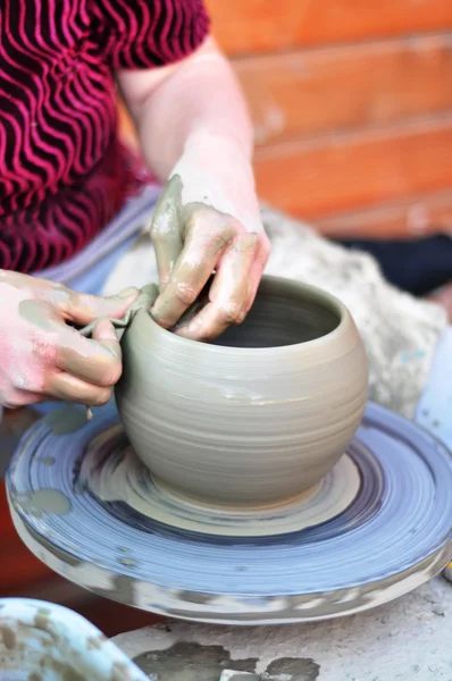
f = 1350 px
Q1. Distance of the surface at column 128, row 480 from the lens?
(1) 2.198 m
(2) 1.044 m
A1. 2

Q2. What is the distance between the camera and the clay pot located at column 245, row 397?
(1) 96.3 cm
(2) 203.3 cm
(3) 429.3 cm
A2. 1

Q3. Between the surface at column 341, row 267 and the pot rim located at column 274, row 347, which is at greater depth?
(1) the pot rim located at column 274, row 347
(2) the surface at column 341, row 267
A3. 2

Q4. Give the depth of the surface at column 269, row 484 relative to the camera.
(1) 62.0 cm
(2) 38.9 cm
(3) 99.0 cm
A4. 3

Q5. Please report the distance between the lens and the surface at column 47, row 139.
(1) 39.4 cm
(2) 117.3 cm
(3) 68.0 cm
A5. 2

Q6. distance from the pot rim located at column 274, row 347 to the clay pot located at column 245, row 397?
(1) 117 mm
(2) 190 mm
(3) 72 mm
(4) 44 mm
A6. 4

